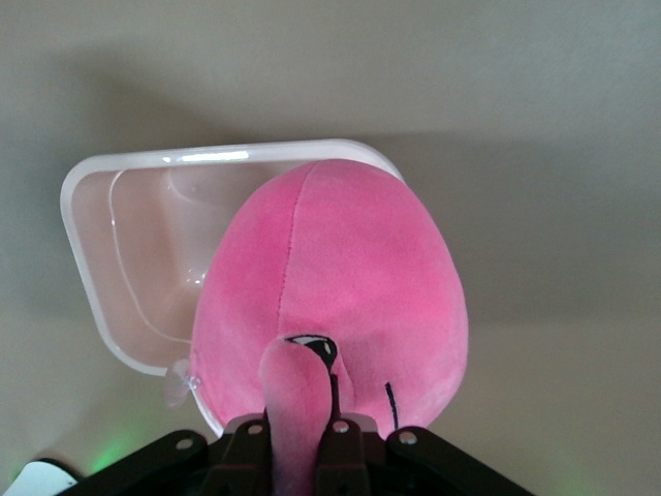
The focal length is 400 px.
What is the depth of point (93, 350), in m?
0.648
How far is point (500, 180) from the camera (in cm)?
42.2
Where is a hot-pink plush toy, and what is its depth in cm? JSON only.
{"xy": [334, 260], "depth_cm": 17.2}
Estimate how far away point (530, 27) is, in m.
0.368
